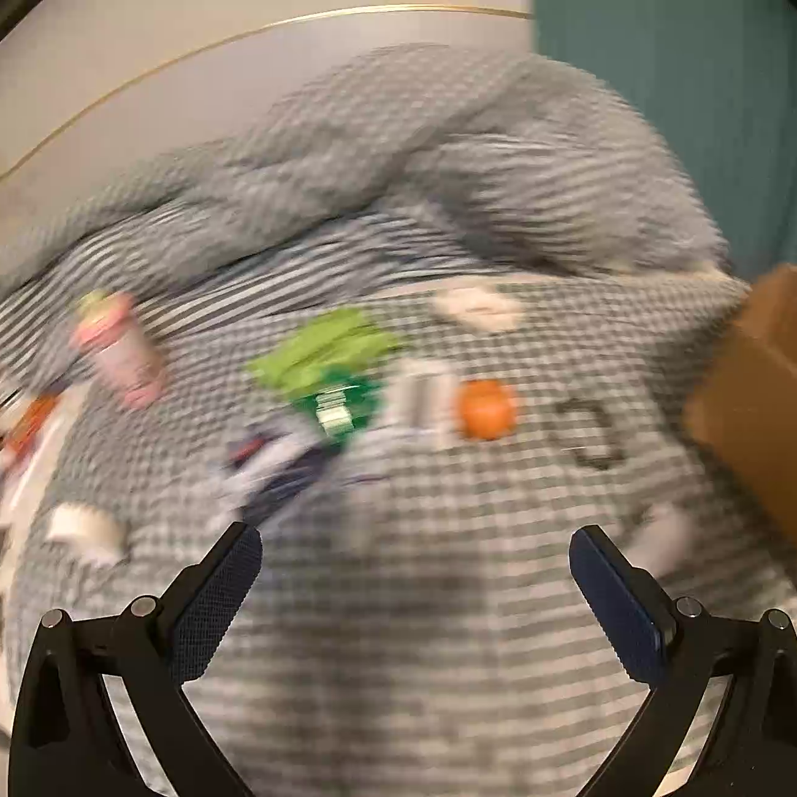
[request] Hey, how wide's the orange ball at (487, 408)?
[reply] 0.055m
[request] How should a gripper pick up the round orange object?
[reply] It should close gently around the middle of the object from both sides, so that the object is neither crushed nor made to roll away.
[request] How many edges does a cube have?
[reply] A cube has twelve edges.
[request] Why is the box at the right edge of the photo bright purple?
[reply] It is not purple; it is brown.
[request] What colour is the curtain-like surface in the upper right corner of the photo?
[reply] The surface in the upper right corner is teal green.
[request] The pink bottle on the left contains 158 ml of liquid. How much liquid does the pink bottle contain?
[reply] The pink bottle contains 158 ml of liquid.
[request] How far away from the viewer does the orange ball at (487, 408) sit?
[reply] 0.310m
